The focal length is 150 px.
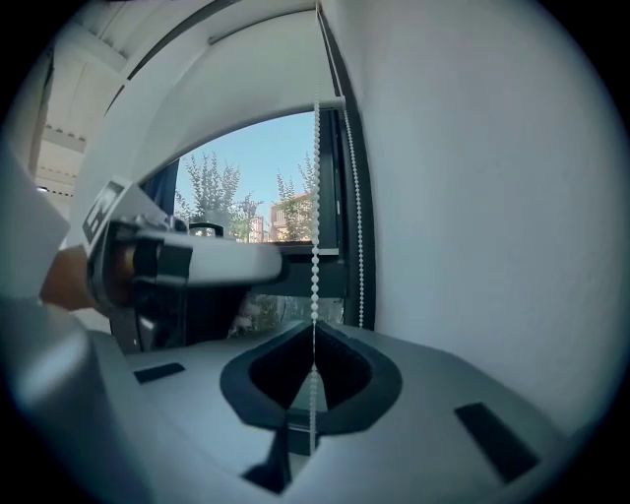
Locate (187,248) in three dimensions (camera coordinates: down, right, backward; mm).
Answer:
(-1, -67, -63)

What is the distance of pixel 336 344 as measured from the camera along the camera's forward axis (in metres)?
0.080

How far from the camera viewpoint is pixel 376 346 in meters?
0.068

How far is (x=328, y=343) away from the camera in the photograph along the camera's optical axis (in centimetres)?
8.7

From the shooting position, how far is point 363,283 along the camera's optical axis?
19.7 centimetres

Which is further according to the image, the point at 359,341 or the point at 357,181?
the point at 357,181

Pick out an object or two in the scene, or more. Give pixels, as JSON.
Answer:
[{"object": "beads", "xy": [316, 196]}, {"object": "window", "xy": [257, 177]}]

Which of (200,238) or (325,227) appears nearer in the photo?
(200,238)

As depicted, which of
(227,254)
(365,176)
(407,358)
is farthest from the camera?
(365,176)

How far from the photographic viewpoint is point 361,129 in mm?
192

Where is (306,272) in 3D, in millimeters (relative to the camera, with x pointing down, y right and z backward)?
(37, -15, -252)

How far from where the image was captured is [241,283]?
0.277ft

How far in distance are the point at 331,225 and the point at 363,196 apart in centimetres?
6.7

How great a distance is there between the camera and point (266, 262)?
3.60 inches

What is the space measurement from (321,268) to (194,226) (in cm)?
34.4

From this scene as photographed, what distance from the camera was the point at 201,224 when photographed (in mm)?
336

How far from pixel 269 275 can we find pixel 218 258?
0.032 metres

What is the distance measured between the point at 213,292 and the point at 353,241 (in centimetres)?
18.1
